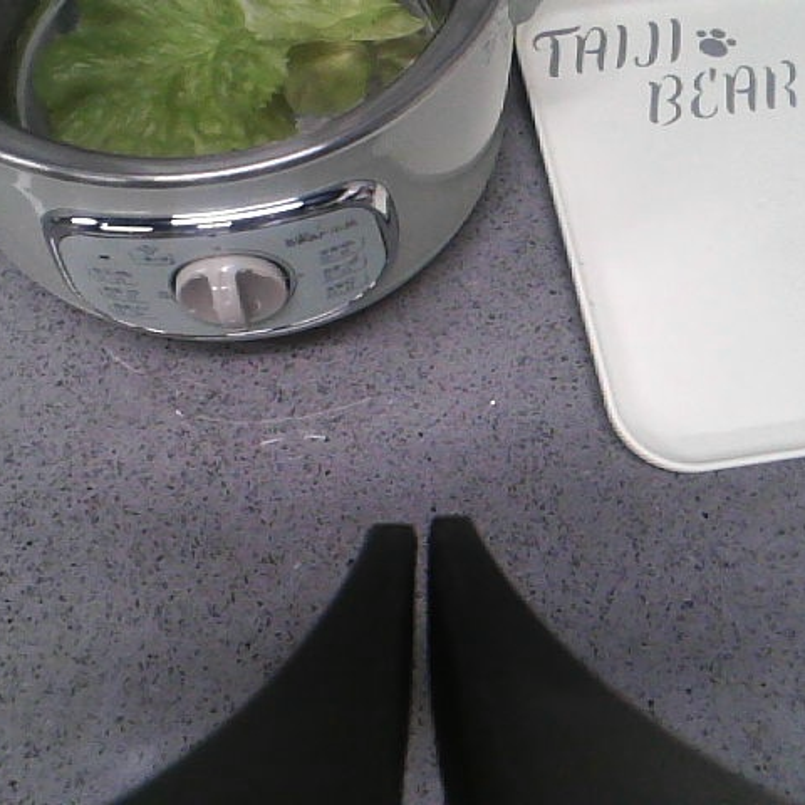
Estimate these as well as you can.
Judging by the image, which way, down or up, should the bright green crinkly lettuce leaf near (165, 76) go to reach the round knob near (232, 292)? down
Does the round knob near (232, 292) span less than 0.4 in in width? No
